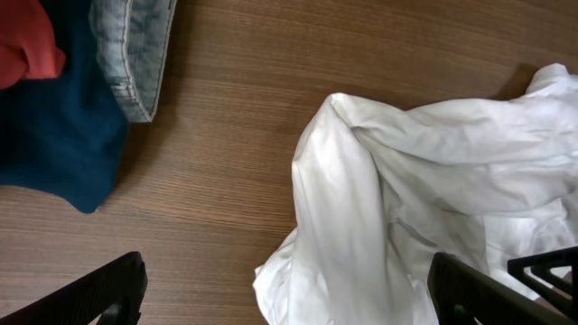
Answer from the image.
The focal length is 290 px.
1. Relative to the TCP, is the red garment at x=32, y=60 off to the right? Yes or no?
no
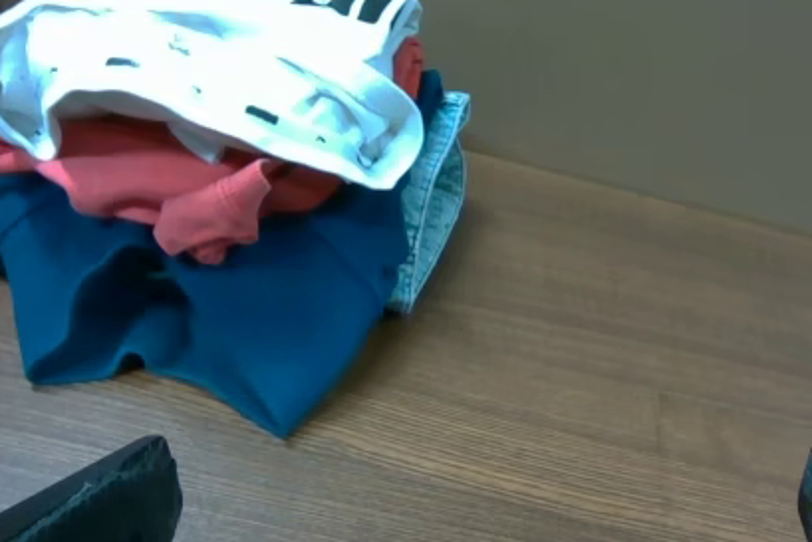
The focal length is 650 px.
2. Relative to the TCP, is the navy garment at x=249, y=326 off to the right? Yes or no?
no
